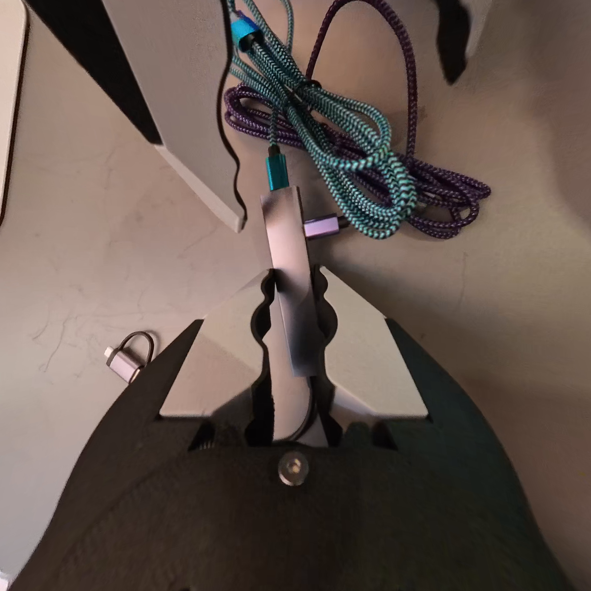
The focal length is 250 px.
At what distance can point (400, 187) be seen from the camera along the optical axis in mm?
99

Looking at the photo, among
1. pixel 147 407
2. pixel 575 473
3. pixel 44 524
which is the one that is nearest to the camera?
pixel 147 407

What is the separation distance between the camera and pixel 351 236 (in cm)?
15.0

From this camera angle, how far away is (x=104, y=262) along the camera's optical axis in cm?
19.7

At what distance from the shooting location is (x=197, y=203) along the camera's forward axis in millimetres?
177

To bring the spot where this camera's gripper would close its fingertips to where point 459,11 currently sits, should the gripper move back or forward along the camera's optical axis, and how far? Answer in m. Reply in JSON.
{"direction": "back", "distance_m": 0.064}

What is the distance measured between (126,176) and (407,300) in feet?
0.732

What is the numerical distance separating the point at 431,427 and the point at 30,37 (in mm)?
413

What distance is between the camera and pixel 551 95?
12.6cm

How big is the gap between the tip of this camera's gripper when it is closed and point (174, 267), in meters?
0.093

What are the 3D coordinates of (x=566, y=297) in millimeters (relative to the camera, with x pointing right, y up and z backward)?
(134, -1, -123)

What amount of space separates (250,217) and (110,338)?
0.144 m

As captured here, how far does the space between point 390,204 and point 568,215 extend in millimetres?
85

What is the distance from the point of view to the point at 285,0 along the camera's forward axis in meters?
0.156

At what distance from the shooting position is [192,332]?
0.088 meters

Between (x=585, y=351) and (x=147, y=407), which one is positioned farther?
(x=585, y=351)

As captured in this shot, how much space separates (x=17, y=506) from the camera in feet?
0.694

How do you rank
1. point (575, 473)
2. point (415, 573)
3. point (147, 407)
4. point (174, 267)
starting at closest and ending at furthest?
point (415, 573) → point (147, 407) → point (575, 473) → point (174, 267)

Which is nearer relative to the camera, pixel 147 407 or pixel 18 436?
pixel 147 407

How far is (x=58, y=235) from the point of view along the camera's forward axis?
20.9cm

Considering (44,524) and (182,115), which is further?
(44,524)

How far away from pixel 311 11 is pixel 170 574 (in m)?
0.257

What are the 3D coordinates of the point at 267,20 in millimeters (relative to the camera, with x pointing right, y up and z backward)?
(-19, 185, -167)

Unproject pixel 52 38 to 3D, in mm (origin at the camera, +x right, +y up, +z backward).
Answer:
(-213, 225, -217)

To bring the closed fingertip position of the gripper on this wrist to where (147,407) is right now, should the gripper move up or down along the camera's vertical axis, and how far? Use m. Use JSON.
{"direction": "down", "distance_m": 0.044}

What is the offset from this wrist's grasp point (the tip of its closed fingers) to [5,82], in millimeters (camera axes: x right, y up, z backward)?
(-262, 177, -72)

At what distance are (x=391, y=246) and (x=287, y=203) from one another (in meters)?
0.065
